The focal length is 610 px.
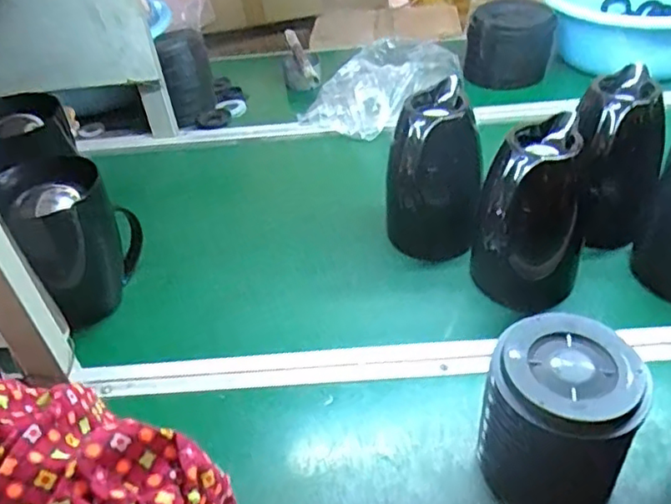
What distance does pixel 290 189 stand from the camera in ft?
3.233

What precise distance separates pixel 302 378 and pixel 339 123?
1.772 ft

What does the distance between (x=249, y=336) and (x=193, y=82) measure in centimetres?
56.8

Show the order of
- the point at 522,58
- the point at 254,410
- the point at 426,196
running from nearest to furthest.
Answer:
the point at 254,410 < the point at 426,196 < the point at 522,58

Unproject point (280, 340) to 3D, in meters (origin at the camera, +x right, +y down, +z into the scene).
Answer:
(-0.075, 0.120, 0.820)

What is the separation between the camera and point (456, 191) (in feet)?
2.621

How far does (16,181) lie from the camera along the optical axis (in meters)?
0.691

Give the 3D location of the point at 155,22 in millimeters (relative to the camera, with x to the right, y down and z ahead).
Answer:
(-369, -472, 1242)

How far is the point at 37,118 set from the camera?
826mm

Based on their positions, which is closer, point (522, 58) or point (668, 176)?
point (668, 176)

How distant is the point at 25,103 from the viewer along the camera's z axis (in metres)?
0.858

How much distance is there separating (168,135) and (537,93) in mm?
740

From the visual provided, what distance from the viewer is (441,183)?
0.802 metres

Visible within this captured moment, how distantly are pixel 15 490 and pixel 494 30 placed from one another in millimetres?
1141

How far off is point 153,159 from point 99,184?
40.9cm

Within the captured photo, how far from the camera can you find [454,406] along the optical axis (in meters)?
0.624

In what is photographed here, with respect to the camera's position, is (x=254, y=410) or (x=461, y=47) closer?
(x=254, y=410)

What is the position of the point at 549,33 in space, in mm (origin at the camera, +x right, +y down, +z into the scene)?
(413, -421, 1168)

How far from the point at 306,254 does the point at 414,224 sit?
0.163 meters

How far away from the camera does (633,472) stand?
22.34 inches

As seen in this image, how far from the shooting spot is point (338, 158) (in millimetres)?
991

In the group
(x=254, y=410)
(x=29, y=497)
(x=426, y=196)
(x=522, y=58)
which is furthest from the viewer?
(x=522, y=58)

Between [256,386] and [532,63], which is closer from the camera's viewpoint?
[256,386]
